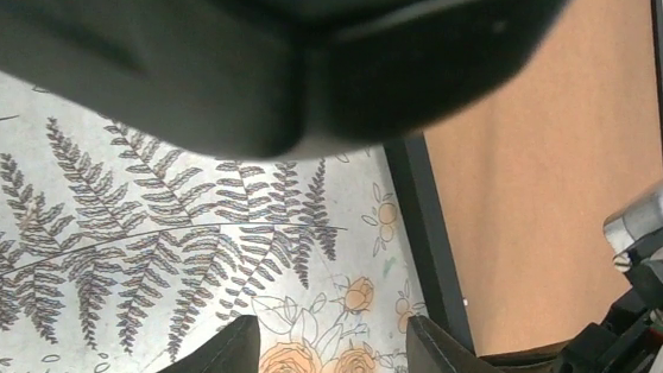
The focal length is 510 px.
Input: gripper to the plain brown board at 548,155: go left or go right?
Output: Right
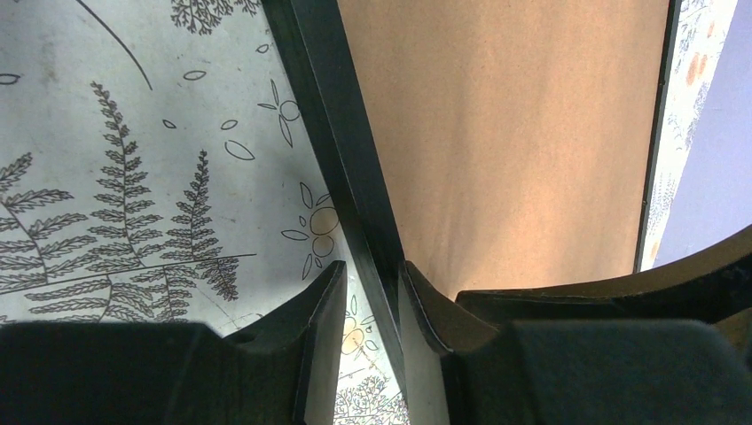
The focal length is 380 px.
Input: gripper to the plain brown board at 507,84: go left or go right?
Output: Right
